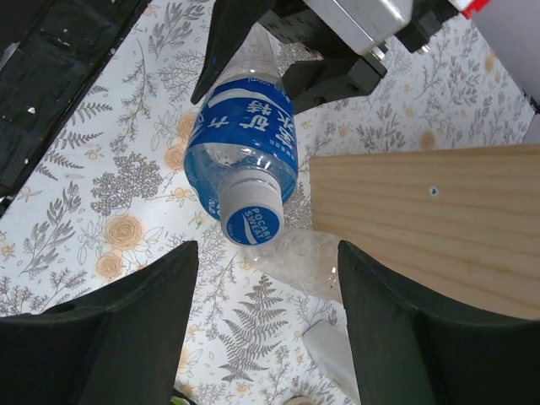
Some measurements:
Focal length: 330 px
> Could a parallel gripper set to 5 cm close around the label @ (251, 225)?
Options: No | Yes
Yes
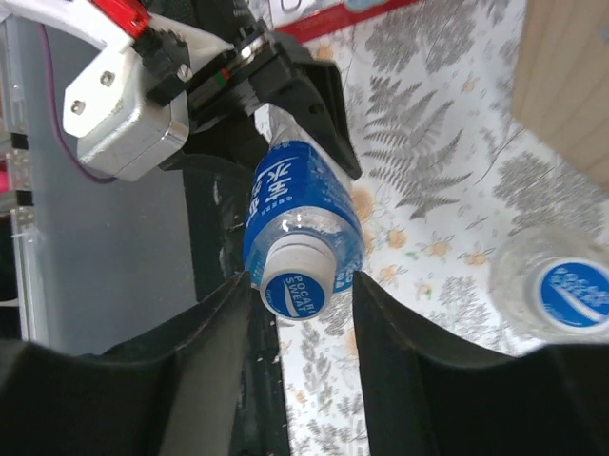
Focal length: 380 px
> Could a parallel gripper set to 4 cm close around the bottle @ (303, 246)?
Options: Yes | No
No
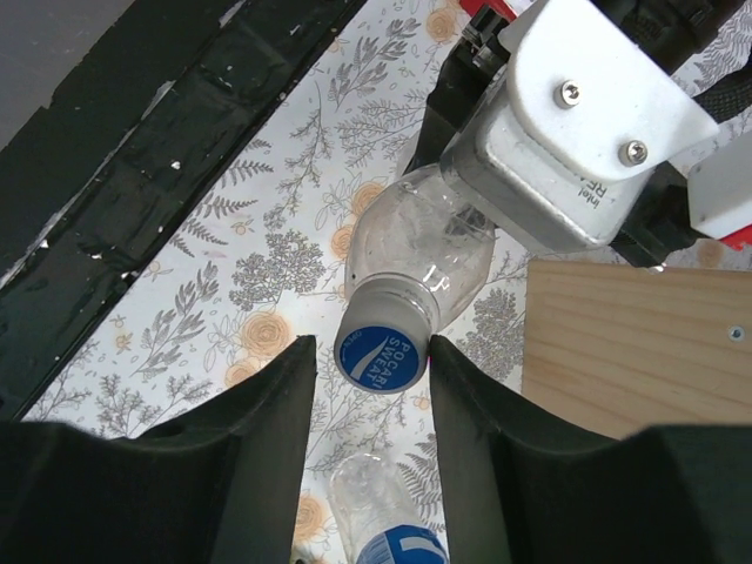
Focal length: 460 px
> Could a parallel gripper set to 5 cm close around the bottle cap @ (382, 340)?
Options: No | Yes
Yes
